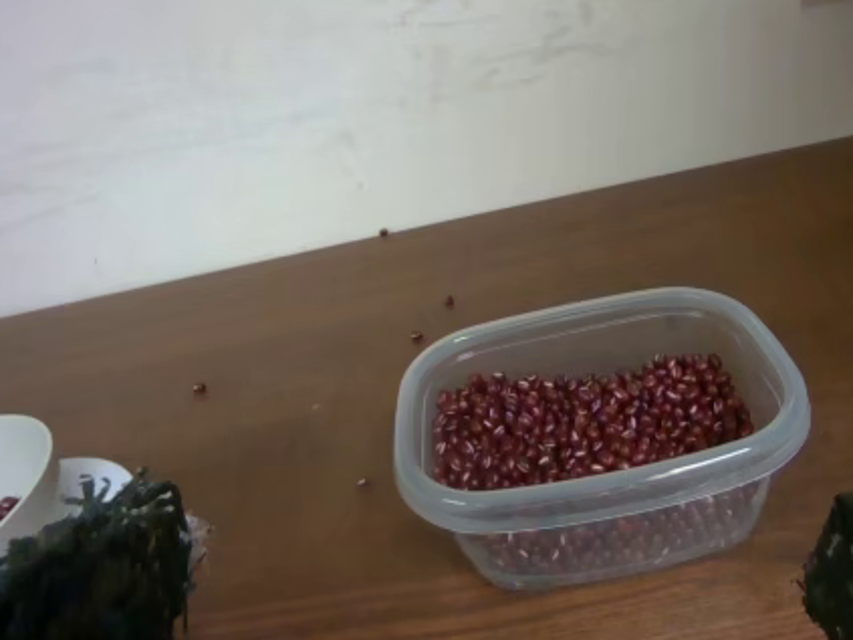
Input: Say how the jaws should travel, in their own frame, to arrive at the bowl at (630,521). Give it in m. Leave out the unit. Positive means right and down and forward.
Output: (0.044, 0.112, 0.113)
